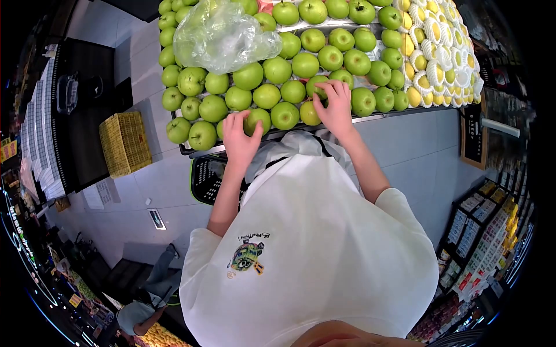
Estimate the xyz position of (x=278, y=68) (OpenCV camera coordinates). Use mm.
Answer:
(24, -244, 409)

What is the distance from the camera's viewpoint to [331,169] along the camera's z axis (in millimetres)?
369

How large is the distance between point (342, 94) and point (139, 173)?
2139mm

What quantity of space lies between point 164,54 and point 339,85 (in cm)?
52.9

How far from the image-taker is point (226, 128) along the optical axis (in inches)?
16.31

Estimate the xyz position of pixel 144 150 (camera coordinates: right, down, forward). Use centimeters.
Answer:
(-124.4, -13.1, 145.2)

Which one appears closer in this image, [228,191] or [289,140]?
[228,191]

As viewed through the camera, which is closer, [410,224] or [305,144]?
[410,224]

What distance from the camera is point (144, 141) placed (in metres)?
1.458

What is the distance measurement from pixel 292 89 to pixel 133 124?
1631 millimetres

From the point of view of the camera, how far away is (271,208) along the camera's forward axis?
31.1 centimetres

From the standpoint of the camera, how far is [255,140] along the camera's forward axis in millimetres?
422

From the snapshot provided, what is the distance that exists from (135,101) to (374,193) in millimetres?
2029

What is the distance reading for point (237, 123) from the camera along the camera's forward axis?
0.403 metres

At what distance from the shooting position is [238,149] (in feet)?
1.332

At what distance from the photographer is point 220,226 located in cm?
41.7

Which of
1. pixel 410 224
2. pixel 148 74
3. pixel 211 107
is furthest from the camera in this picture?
pixel 148 74

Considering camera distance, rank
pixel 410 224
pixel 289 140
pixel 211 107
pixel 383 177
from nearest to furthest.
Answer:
pixel 410 224 < pixel 383 177 < pixel 211 107 < pixel 289 140

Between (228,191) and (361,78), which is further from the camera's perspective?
(361,78)

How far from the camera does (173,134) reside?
0.462 metres

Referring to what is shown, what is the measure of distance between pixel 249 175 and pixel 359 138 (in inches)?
12.94

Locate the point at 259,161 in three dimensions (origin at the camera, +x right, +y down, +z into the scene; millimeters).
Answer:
(-30, -7, 546)

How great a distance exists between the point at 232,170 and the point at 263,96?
213mm
